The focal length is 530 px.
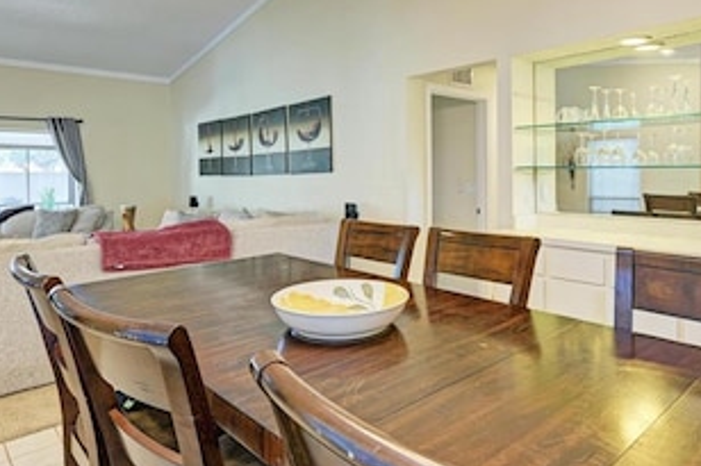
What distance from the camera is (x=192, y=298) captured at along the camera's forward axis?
1732mm

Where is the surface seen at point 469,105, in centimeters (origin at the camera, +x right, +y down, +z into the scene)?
(107, -115, 456)

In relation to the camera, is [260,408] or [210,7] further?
[210,7]

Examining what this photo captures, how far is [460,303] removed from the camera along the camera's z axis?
5.29 ft

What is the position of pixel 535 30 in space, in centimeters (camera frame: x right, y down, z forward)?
(113, -123, 304)

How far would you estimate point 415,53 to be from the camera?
3789 millimetres

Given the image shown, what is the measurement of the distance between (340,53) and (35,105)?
4.24 m

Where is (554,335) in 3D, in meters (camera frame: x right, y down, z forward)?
(0.50, 0.24, 1.31)

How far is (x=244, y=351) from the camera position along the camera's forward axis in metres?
1.28

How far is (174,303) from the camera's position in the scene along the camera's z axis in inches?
66.6

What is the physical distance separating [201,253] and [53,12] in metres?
3.39

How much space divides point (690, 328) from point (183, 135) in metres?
6.44

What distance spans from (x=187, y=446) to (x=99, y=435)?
14.7 inches

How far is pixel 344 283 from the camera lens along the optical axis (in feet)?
5.13

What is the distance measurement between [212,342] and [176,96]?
6.78 metres

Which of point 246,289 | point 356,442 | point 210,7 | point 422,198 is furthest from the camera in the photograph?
point 210,7

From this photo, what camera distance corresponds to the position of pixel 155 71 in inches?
284

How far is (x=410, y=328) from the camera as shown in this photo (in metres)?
1.40

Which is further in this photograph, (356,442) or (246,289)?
(246,289)

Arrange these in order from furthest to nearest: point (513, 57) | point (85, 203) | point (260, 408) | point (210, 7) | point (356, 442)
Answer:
point (85, 203) → point (210, 7) → point (513, 57) → point (260, 408) → point (356, 442)

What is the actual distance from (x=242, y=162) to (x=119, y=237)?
108 inches

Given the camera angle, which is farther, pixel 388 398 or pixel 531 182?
pixel 531 182

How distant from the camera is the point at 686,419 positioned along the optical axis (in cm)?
90
